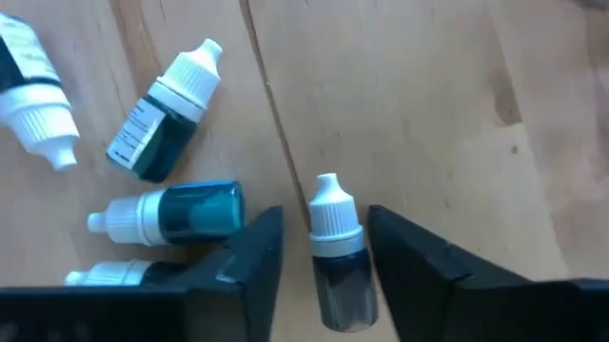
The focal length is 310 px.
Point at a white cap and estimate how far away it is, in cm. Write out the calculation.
Location: (34, 104)
Edge pixels: (27, 86), (51, 164)
Apparent span = sqrt((51 - 27)^2 + (164 - 86)^2) = 82 px
True span ≈ 2.3 cm
Distance = focal length * true span / apparent span = 310 * 2.3 / 82 = 8.7 cm
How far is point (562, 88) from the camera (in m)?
0.112
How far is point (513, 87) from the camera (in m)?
0.111
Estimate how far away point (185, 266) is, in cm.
10.2
